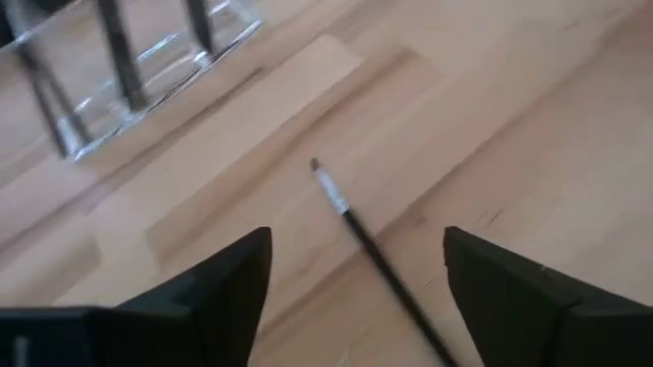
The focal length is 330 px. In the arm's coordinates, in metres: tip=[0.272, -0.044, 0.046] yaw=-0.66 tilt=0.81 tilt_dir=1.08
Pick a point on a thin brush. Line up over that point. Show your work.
Thin brush: pixel (339, 202)
Spot straight below the gripper: (371, 276)
Gap right in the image ≈ -0.015 m
Gap up in the image ≈ 0.040 m
Image right, in the arm's axes = (cos(yaw), sin(yaw)) = (cos(-0.66), sin(-0.66)) = (0.790, -0.613)
Image up, in the arm's axes = (-sin(yaw), cos(yaw)) = (0.613, 0.790)
Move = gap right × image right + gap up × image up = -0.015 × (0.790, -0.613) + 0.040 × (0.613, 0.790) = (0.013, 0.041) m
New position = tip + move = (0.272, -0.044) + (0.013, 0.041) = (0.285, -0.003) m
Distance to move = √(0.013² + 0.041²) = 0.043 m
Already lined up (within 0.02 m)? 0.043 ≥ 0.02, so no
